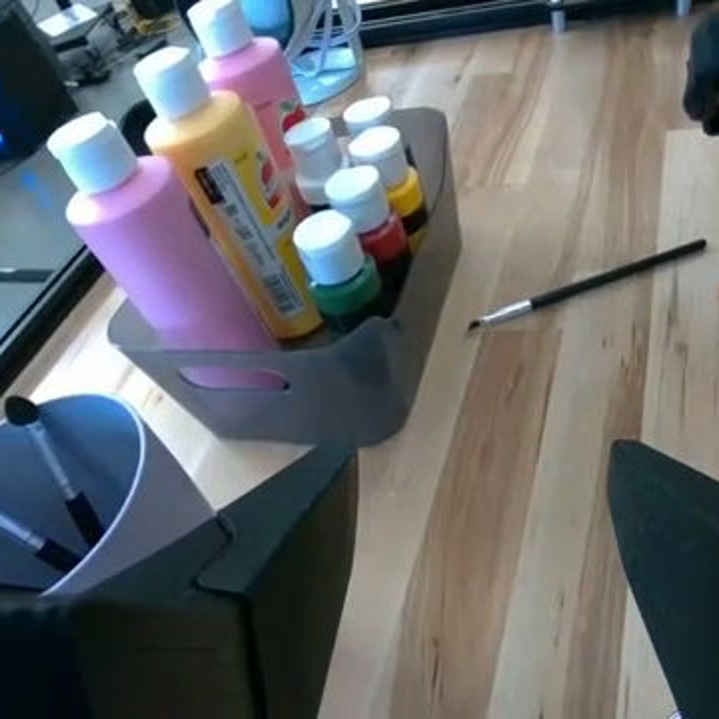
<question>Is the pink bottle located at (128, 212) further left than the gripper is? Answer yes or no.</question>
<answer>Yes.</answer>
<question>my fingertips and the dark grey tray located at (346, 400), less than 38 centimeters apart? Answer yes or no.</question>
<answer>Yes.</answer>
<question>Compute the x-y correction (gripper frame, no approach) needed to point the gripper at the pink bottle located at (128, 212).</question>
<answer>13.1 centimeters to the left, 2.4 centimeters up.</answer>
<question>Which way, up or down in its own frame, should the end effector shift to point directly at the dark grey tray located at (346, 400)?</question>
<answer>Down.</answer>
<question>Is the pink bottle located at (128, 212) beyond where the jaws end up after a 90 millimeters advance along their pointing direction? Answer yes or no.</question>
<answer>Yes.</answer>
